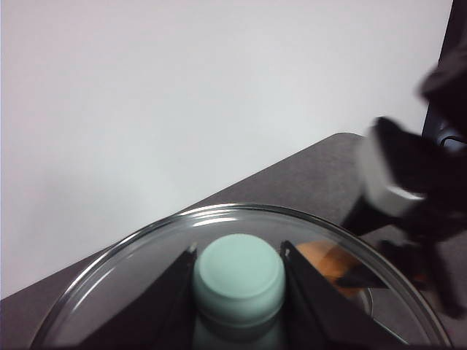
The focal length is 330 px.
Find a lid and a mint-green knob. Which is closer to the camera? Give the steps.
Lid: pixel (130, 265), depth ≈ 15.5 cm
Mint-green knob: pixel (238, 275), depth ≈ 9.7 cm
Compare the depths: 9.7 < 15.5
Closer: mint-green knob
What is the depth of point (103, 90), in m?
0.568
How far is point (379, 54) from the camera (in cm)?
105.3
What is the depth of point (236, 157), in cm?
83.8
